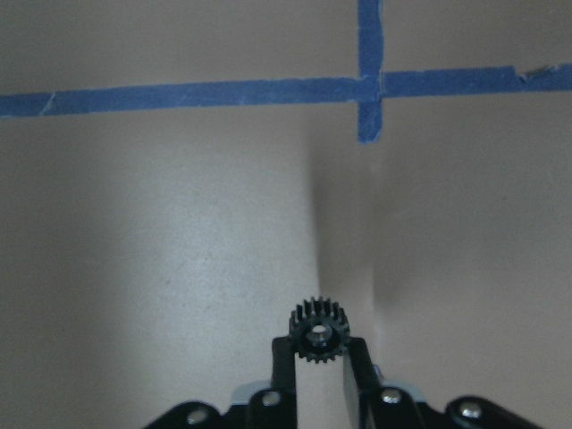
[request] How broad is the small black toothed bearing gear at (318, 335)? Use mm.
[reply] 23 millimeters
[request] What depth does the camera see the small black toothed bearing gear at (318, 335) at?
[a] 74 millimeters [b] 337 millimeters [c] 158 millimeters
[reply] [c] 158 millimeters
